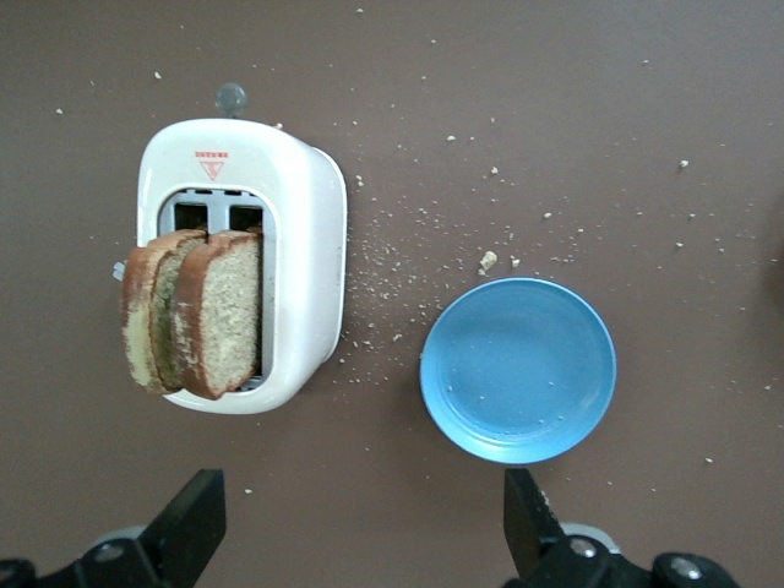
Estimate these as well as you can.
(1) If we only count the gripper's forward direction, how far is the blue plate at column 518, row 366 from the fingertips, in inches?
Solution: Around 13.2 inches
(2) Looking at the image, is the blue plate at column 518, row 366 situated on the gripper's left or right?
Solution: Right
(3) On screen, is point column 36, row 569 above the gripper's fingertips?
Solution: No
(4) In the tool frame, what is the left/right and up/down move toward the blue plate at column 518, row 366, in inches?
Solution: Right by 5.5 inches / down by 1.5 inches
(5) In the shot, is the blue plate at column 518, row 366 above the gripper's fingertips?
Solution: Yes
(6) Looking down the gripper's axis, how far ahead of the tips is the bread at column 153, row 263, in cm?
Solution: Around 12.4 centimetres
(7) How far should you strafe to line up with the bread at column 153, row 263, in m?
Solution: Left by 0.134 metres
